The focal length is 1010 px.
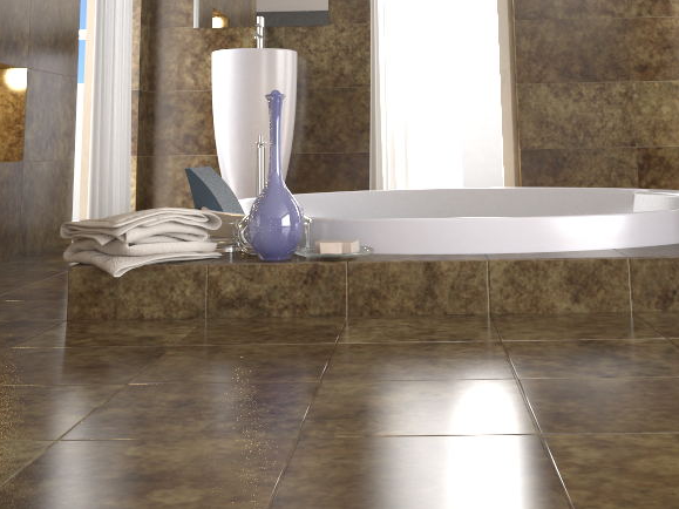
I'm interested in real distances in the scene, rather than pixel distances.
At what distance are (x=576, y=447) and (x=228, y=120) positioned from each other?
4.08 metres

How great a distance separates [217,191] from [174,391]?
5.73ft

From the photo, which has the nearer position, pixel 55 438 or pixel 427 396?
pixel 55 438

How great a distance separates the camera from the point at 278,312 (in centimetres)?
254

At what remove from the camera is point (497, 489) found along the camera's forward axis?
1293 mm

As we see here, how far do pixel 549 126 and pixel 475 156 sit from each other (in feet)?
8.54

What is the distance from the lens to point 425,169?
5.62 meters

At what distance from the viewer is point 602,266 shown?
247 centimetres

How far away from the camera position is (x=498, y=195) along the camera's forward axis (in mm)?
4279

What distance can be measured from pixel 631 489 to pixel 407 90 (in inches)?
177

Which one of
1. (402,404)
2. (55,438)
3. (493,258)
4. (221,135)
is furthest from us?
(221,135)

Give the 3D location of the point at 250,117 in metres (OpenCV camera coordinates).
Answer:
(-0.46, -0.68, 5.28)

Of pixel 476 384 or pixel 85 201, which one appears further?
pixel 85 201

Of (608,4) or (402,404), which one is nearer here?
(402,404)

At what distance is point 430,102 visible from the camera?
5584 mm

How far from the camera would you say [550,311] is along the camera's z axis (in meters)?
2.50

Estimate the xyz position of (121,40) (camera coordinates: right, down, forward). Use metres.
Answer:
(-1.09, -1.03, 4.99)

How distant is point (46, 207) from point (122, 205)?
89 centimetres

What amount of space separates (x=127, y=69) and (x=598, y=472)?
422cm

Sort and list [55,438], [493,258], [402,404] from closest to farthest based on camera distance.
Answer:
1. [55,438]
2. [402,404]
3. [493,258]

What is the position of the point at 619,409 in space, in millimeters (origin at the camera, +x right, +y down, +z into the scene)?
(418, 223, 1621)

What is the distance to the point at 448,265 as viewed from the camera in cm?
250

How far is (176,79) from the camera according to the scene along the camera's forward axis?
572 cm
